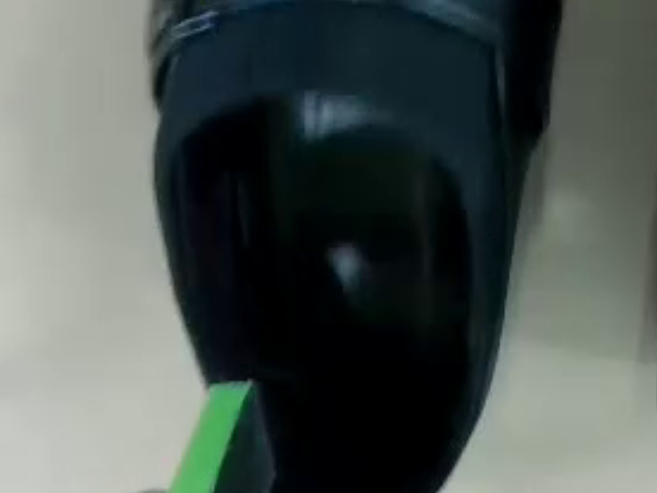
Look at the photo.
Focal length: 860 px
the camera and the spot at pixel column 41, row 327 more than 18 in apart?
A) No
B) Yes
A
I'd like the distance from the camera to the spot at pixel column 651, row 127.
A) 9 in
B) 15 in
C) 27 in
A
From where this photo was taken, how far away is the spot at pixel column 227, row 72?
A) 10 in
B) 2 in
C) 3 in
D) 5 in
D
depth of the spot at pixel column 67, row 155
A) 10 in
B) 5 in
A
Camera-wise, the spot at pixel column 20, row 220 or the spot at pixel column 234, row 420, which is closer?
A) the spot at pixel column 20, row 220
B) the spot at pixel column 234, row 420
B
Can you tell how far the spot at pixel column 608, row 363 is from the camera?
A) 10 in
B) 4 in
C) 6 in
A
